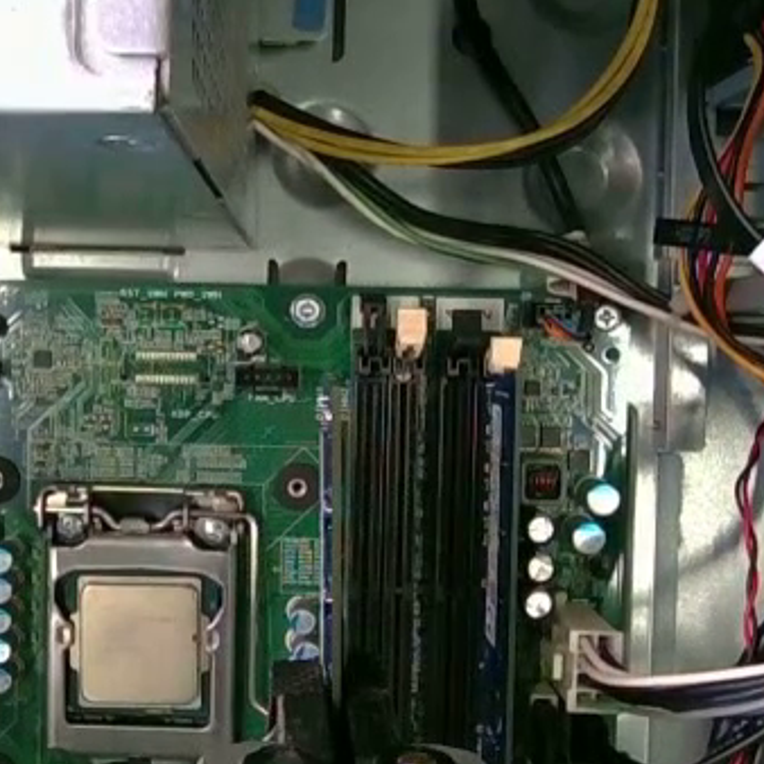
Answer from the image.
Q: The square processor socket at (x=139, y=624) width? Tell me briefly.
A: In reality, the square processor socket at (x=139, y=624) is 3.0 cm wide.
